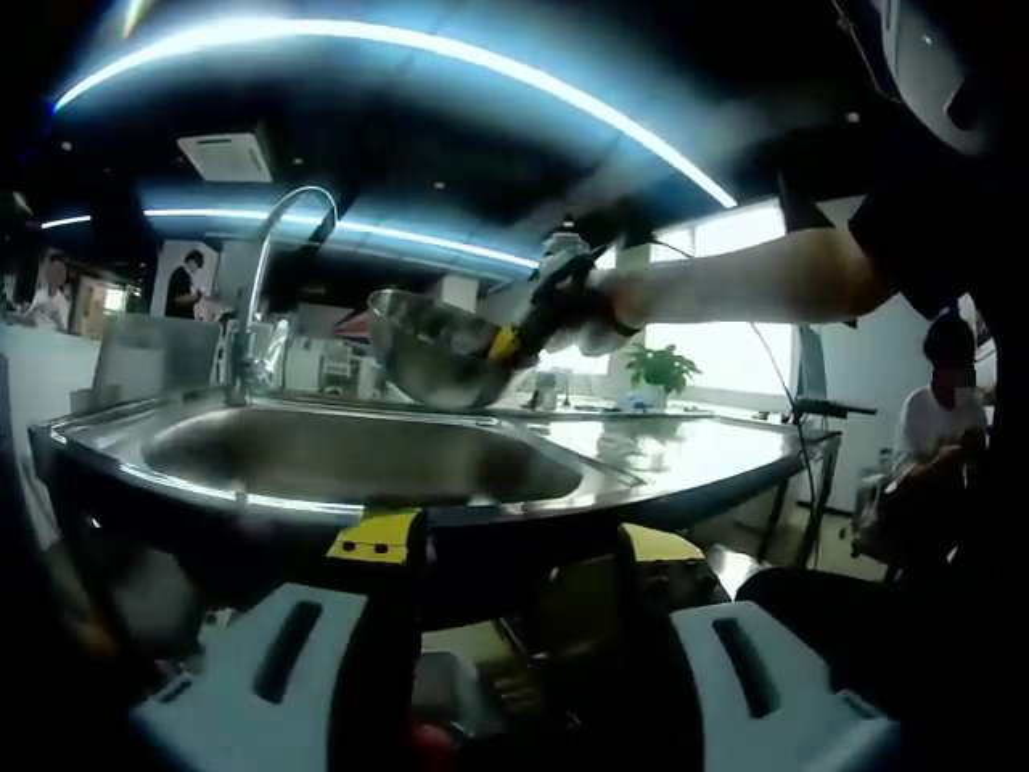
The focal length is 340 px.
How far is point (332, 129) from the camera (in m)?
1.821
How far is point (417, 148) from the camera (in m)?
2.248
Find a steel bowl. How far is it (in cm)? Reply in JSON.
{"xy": [430, 344], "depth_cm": 31.7}
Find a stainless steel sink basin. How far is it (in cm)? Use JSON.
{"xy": [286, 454], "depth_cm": 39.6}
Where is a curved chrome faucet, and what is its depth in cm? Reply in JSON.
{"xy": [248, 370], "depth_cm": 36.8}
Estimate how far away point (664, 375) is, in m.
1.460
